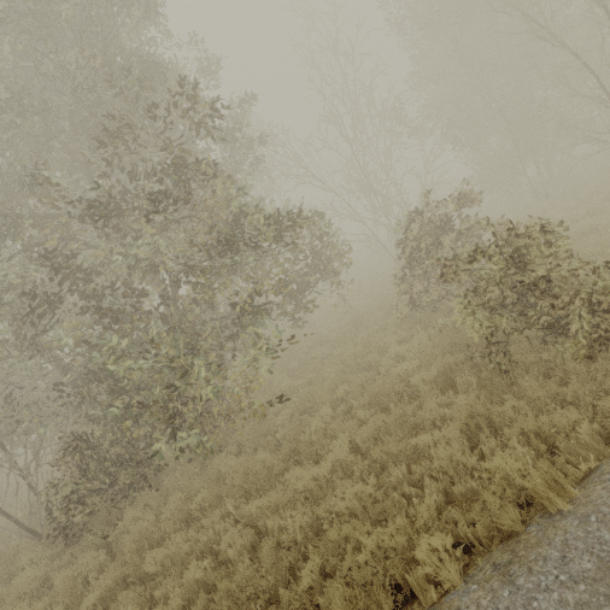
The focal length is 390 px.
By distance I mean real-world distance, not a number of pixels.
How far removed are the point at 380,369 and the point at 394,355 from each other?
21.8 inches

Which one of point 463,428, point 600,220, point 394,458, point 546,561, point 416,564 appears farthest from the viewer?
point 600,220

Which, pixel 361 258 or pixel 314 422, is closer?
pixel 314 422

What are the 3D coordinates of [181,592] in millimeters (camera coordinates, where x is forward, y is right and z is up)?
(5655, -1842, -4304)

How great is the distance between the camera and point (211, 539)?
6140 millimetres

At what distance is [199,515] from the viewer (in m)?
7.13

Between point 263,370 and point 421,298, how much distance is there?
558 centimetres

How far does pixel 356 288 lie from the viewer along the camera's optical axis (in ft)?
66.6

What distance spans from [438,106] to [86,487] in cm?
2221

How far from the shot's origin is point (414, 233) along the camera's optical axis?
9.27 meters

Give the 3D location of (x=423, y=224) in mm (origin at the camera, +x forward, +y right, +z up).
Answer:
(9694, 2976, 1986)

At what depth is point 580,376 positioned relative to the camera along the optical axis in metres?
5.12

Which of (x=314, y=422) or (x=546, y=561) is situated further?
(x=314, y=422)

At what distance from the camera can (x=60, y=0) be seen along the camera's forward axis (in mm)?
8044

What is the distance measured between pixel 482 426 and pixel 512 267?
2.59 metres

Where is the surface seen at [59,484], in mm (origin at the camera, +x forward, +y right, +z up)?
(8084, -5187, -3803)

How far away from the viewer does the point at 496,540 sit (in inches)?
150

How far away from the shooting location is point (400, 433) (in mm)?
6287

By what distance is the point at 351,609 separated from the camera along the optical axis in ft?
12.2

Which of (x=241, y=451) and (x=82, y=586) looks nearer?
(x=82, y=586)

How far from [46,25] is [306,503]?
10.5 m

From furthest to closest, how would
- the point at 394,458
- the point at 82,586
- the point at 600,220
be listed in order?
the point at 600,220 > the point at 82,586 > the point at 394,458

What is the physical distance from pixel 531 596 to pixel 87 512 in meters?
8.53
